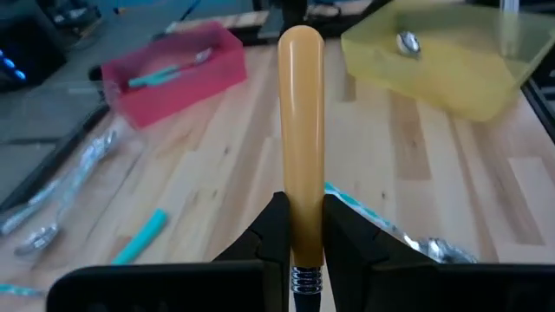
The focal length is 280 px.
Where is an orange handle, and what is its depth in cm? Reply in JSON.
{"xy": [301, 42], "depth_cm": 9.5}
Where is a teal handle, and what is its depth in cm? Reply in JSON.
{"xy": [153, 228], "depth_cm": 34.4}
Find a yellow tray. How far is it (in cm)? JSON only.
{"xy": [484, 44], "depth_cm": 46.2}
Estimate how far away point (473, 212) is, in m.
0.295
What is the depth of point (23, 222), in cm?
40.3
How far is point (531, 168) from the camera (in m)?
0.317
